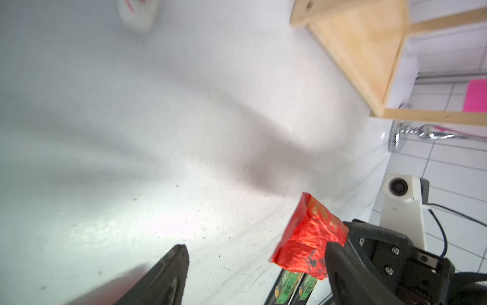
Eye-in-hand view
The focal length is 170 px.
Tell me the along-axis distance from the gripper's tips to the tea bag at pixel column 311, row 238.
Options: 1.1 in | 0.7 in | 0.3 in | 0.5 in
1.1 in

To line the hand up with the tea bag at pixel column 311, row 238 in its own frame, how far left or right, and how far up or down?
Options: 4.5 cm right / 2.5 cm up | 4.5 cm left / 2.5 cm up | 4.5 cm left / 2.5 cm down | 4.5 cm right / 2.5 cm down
4.5 cm right / 2.5 cm down

